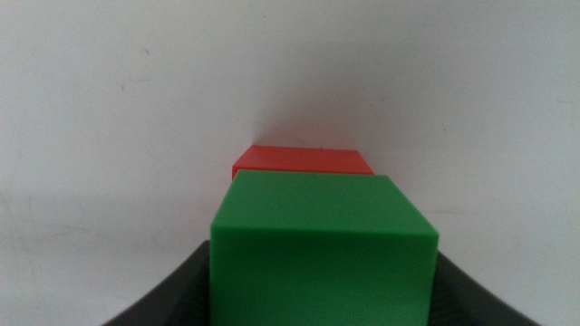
<question>camera to the red cube seen at (x=302, y=161) distance pls
Give it in cm. Digits only.</question>
<answer>16.7</answer>
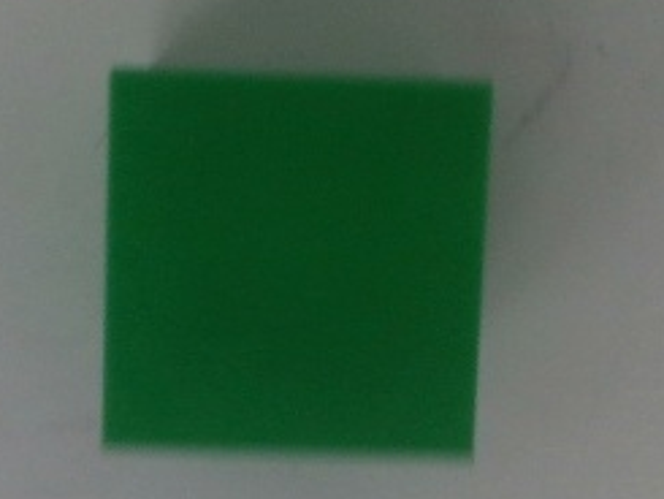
<question>camera to the green cube seen at (x=294, y=258) distance pls
Give it in cm. Digits only.</question>
<answer>15.5</answer>
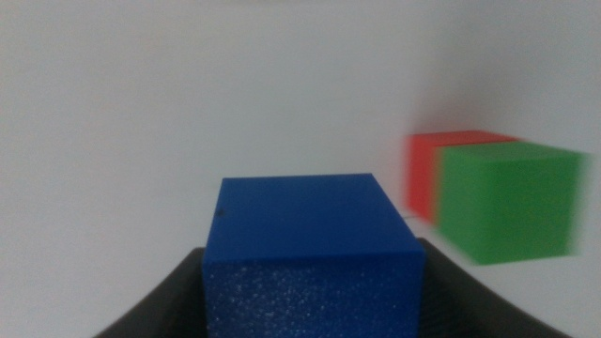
<question>camera to the blue cube seen at (x=310, y=249) distance pls
Give it in cm. Digits only.</question>
<answer>10.5</answer>
